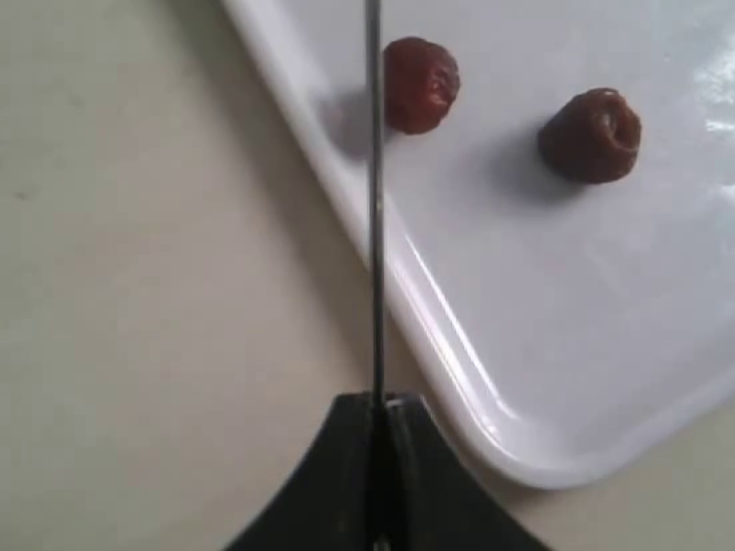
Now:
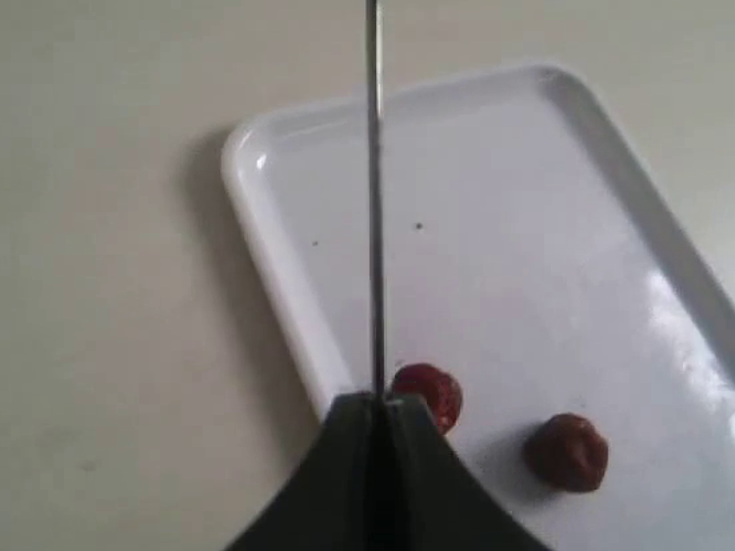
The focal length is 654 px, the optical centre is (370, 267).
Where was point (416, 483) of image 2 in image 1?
on the gripper
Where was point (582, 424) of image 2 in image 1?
[609, 94]
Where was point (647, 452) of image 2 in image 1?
[688, 139]
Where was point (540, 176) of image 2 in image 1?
out of view
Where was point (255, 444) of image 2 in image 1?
[217, 158]
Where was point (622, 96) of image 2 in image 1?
out of view
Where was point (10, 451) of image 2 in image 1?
out of view
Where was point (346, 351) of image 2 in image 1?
[315, 49]
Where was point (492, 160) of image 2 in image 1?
out of view
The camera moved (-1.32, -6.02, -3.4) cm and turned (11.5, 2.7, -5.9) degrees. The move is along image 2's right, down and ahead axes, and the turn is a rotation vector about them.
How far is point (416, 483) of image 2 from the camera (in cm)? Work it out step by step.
Same point in image 1: it moves with the camera, so can't triangulate
Depth ≈ 8.5 cm
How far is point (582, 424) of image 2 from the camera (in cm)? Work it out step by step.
Same point in image 1: (609, 94)
Lens distortion: small
Corrected for the turn = (609, 94) rotated by (-11.5, -2.7, 5.9) degrees = (578, 253)
Shift in y = 253 - 424 = -171 px
Pixels from centre = 253 - 267 = -14 px
Depth = (focal length × move down - pixels from centre × move ahead) / shift = (654 × (-6.02) - (-14) × (-3.4)) / (-171) = (-3937.08 - 47.6) / (-171) = -3984.68 / (-171) = 23.3 cm
